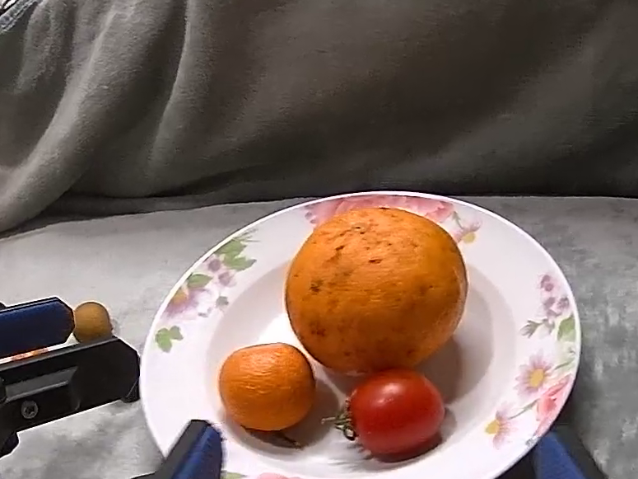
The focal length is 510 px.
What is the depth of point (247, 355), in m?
0.184
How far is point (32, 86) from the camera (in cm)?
29.3
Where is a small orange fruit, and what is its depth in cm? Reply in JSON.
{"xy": [269, 389], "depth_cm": 17.7}
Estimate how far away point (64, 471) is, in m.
0.191
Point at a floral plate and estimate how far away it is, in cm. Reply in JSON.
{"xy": [506, 370], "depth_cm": 19.0}
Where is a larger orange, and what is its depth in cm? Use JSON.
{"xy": [379, 281], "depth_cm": 17.2}
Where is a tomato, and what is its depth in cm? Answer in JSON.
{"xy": [397, 408], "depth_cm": 16.7}
